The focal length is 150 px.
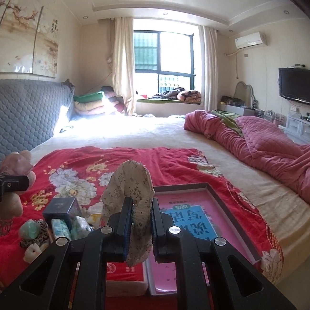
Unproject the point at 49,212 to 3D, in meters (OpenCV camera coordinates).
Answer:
(-0.238, 0.128, 0.252)

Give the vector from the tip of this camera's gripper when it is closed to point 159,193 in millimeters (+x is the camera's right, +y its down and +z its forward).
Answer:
(24, 70, 302)

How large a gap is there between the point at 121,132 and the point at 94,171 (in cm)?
64.5

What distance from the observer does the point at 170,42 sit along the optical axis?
302.6 cm

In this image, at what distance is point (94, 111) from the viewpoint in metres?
1.818

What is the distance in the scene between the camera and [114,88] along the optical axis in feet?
8.328

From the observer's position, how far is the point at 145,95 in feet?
10.823

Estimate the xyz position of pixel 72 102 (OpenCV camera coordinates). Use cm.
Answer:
(-106.8, -71.3, 162.2)

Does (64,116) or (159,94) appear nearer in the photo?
(64,116)

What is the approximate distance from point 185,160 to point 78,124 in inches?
49.14

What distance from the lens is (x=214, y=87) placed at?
8.994 ft

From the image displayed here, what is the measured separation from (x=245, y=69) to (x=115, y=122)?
296.9cm

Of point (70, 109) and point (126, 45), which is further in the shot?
point (126, 45)

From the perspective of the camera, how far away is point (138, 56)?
10.174ft

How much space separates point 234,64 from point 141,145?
3.357 m

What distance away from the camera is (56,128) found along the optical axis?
121.5 cm

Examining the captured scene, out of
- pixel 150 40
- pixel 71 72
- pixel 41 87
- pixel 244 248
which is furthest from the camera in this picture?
pixel 150 40

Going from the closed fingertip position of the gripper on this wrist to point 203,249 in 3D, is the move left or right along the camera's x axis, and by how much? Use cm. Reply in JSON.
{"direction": "right", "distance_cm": 3.5}

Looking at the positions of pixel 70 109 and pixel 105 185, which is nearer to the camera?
pixel 105 185

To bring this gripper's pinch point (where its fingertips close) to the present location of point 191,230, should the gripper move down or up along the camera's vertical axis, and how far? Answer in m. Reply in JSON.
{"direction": "down", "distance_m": 0.131}

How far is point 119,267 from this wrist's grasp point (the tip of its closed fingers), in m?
0.113

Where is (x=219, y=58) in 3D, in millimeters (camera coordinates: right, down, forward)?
(1540, -2249, 2656)

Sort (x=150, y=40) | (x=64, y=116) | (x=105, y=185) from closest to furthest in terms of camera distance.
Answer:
(x=105, y=185)
(x=64, y=116)
(x=150, y=40)

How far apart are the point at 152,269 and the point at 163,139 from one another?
858 millimetres

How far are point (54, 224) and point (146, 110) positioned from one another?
9.647 ft

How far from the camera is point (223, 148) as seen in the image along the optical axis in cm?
89.5

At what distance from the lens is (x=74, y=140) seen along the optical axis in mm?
959
